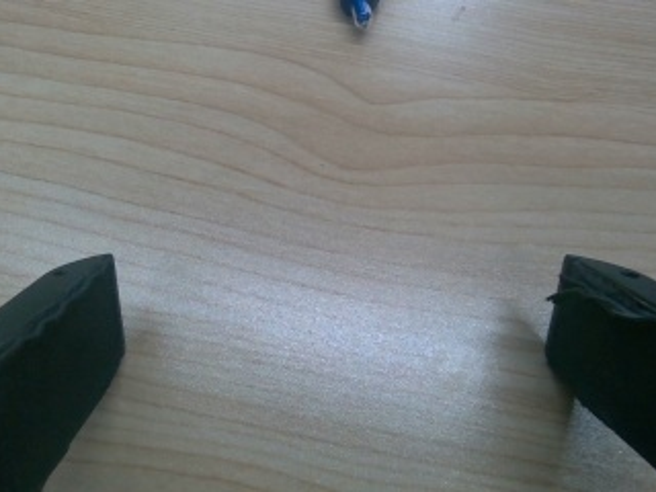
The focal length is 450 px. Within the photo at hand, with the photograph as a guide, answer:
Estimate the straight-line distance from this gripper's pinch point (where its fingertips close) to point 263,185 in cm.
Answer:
2.8

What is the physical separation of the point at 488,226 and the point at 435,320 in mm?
30

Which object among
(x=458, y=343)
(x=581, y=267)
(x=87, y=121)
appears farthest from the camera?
(x=87, y=121)

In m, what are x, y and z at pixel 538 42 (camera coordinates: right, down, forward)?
(0.067, -0.065, 0.146)

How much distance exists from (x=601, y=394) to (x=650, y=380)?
10mm

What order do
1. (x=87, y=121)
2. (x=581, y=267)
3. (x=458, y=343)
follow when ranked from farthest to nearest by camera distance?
(x=87, y=121) → (x=458, y=343) → (x=581, y=267)

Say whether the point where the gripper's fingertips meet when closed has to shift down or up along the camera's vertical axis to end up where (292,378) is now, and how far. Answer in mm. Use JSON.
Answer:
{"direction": "down", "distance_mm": 22}

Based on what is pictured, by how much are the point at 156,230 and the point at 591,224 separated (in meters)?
0.109

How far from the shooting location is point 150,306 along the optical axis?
3.91 inches

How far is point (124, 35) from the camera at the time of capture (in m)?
0.138

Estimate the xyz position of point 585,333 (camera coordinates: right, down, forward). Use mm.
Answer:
(43, 15, 78)

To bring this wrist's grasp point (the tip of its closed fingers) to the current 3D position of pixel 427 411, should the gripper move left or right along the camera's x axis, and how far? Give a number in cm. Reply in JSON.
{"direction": "right", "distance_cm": 2.0}

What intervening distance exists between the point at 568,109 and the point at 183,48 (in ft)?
0.386

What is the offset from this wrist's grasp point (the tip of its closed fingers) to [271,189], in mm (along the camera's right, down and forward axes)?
(-15, -21, 3)

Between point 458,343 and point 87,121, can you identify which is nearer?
point 458,343

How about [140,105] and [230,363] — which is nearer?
[230,363]

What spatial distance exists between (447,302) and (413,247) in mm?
16

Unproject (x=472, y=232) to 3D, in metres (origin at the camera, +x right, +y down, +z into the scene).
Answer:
(0.036, -0.003, 0.114)

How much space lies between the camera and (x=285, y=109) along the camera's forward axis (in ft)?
0.420

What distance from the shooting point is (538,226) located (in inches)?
4.56

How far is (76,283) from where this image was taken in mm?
69

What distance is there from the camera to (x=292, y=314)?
101mm

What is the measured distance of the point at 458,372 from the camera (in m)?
0.098

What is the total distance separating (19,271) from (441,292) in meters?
0.100

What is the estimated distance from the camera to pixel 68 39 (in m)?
0.136

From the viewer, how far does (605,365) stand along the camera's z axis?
75mm

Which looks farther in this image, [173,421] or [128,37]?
[128,37]
